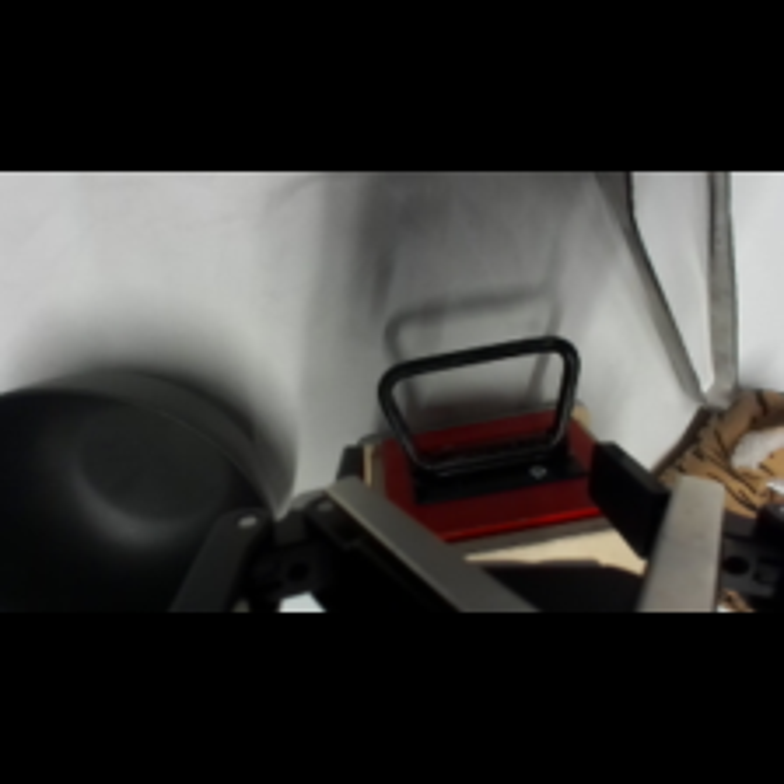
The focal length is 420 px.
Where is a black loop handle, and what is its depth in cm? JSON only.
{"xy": [530, 449], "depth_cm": 23.5}
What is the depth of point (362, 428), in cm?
28.1
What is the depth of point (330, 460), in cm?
29.0
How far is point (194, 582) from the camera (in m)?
0.082
